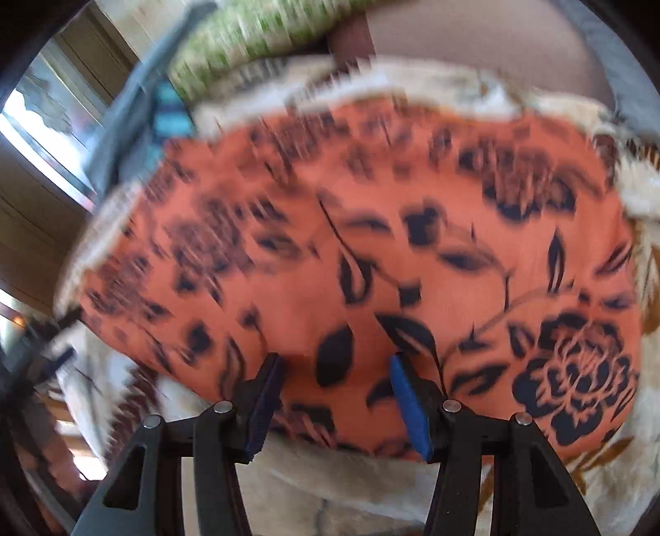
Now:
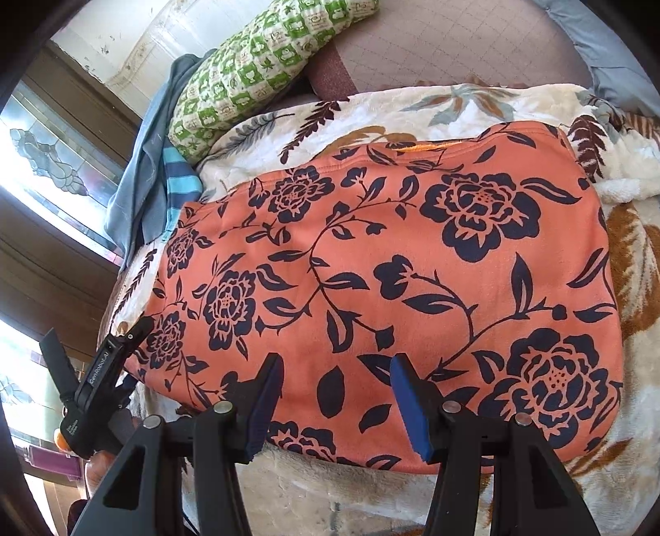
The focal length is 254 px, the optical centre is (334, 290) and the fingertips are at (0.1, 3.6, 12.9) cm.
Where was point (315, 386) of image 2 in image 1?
[313, 346]
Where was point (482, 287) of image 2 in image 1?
[521, 253]
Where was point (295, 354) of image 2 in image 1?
[291, 304]
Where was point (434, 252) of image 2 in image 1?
[473, 208]
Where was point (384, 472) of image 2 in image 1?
[389, 463]
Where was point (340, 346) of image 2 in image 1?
[353, 297]
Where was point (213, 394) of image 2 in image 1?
[175, 352]
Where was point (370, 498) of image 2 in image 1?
[369, 494]
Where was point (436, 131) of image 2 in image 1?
[461, 108]
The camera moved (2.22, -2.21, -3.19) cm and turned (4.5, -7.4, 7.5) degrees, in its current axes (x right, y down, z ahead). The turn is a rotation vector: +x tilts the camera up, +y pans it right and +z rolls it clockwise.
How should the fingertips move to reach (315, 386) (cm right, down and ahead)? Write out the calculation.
Same point in image 1: (313, 346)
Lens distortion: small
Without the rotation = (313, 346) rotated by (-4.5, 7.4, -7.5) degrees = (355, 367)
Shift in x = 355 - 315 = 40 px
Pixels from centre = 355 - 334 = 21 px
Depth = (focal length × move right - pixels from centre × move ahead) / shift = (254 × 2.22 - 21 × (-3.19)) / 40 = (563.88 - (-66.99)) / 40 = 630.87 / 40 = 15.8 cm
Right of the camera ≈ -1.3 cm
Down from the camera ≈ 6.3 cm
Offset = (right, down, depth) - fingertips = (-1.3, 6.3, 15.8) - (0.1, 3.6, 12.9) = (-1.4, 2.7, 2.9) cm
If I closed now, would that point be between the fingertips? no
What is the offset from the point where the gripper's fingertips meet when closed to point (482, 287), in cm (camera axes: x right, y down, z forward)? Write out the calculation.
Same point in image 1: (521, 253)
Lens distortion: too large to triangulate
Estimated depth ≈ 12.2 cm
Right of the camera ≈ 8.1 cm
Down from the camera ≈ -0.1 cm
Offset = (right, down, depth) - fingertips = (8.1, -0.1, 12.2) - (0.1, 3.6, 12.9) = (8.0, -3.7, -0.7) cm
If I closed now, would that point be between the fingertips? no
